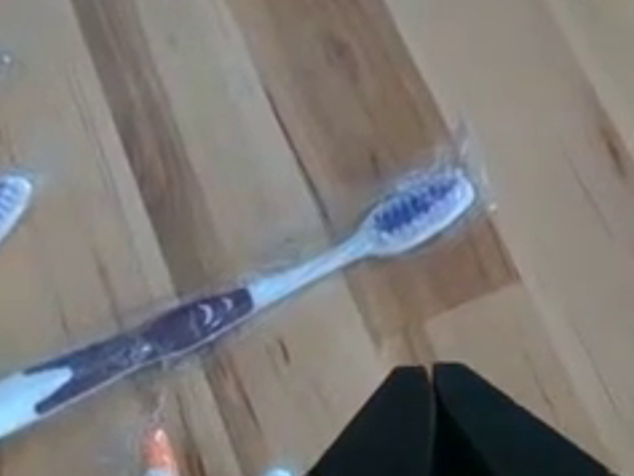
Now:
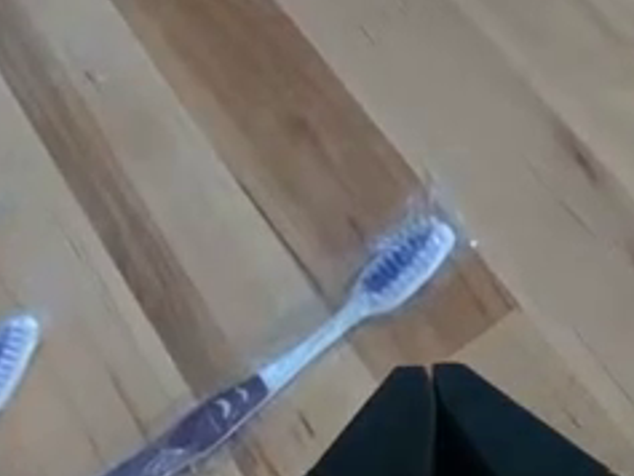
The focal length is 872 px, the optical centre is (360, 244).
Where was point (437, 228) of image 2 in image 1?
[460, 183]
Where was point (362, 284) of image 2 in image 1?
[372, 221]
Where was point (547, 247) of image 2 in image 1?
[561, 228]
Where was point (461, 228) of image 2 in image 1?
[482, 188]
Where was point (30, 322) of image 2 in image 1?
[24, 184]
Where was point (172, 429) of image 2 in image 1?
[149, 323]
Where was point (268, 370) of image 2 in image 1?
[258, 286]
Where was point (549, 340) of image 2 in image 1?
[543, 320]
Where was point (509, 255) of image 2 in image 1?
[522, 227]
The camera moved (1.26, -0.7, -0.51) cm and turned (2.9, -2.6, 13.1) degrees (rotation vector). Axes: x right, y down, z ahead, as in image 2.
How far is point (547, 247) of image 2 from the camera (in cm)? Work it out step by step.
Same point in image 1: (561, 228)
Lens distortion: small
With the camera's turn undone = (561, 228) rotated by (-2.9, 2.6, -13.1) degrees = (599, 222)
Disparity in x = 599 − 547 = 52 px
Pixels from centre = 599 − 360 = 239 px
Depth = (focal length × move right − pixels from centre × move ahead) ÷ disparity = (872 × 1.26 − 239 × (-0.51)) ÷ 52 = (1098.72 − (-121.89)) ÷ 52 = 1220.61 ÷ 52 = 23.5 cm
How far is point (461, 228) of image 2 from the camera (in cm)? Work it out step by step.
Same point in image 1: (482, 188)
Lens distortion: small
With the camera's turn undone = (482, 188) rotated by (-2.9, 2.6, -13.1) degrees = (511, 201)
Disparity in x = 511 − 461 = 50 px
Pixels from centre = 511 − 360 = 151 px
Depth = (focal length × move right − pixels from centre × move ahead) ÷ disparity = (872 × 1.26 − 151 × (-0.51)) ÷ 50 = (1098.72 − (-77.01)) ÷ 50 = 1175.73 ÷ 50 = 23.5 cm
